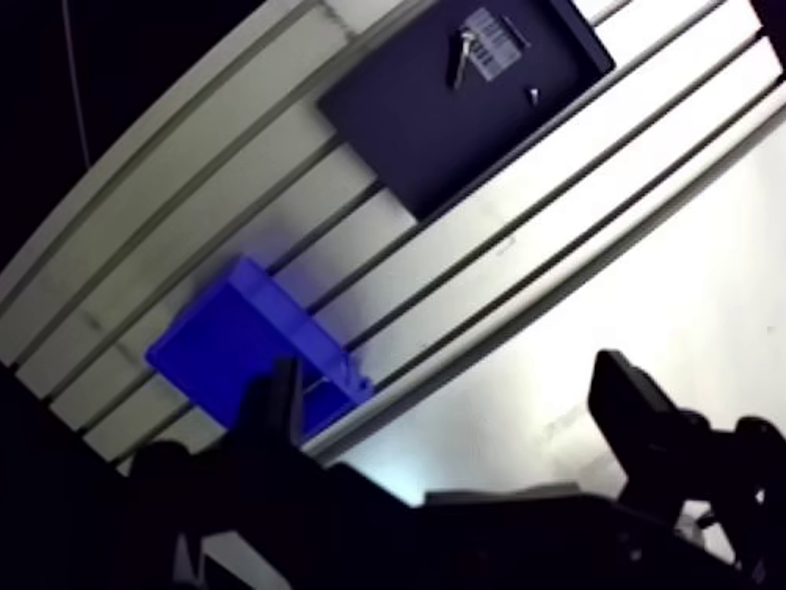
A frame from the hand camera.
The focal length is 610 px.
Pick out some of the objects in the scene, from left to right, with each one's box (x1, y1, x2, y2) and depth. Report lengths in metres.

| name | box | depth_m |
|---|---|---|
| blue plastic bin | [146, 257, 372, 439] | 0.538 |
| black tray | [318, 0, 613, 218] | 0.467 |

